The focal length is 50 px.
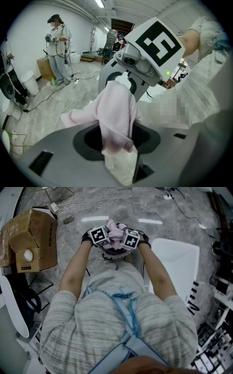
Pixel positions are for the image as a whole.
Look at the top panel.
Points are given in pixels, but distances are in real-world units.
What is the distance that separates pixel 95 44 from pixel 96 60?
7.220 feet

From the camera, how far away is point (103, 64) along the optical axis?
2.754 meters

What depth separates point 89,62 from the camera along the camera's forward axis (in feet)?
8.234

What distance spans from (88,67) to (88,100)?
1736 millimetres

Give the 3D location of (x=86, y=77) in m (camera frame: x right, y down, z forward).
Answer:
(-0.984, -0.507, 1.585)

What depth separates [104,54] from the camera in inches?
101.24

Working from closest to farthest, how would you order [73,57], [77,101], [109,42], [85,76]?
[77,101]
[85,76]
[73,57]
[109,42]

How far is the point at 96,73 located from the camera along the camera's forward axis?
1880 mm

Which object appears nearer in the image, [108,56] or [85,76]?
[85,76]

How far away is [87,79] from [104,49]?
2.013 metres

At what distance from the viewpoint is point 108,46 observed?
2515 millimetres

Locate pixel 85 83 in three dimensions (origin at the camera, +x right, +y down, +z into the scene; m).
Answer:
(-0.868, -0.266, 1.380)

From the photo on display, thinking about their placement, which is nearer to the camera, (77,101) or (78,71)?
(77,101)

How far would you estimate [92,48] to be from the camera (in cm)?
354.2

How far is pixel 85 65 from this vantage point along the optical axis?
2162mm

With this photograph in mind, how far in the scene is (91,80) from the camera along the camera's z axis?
153.6cm

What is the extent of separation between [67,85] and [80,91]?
1.489 ft
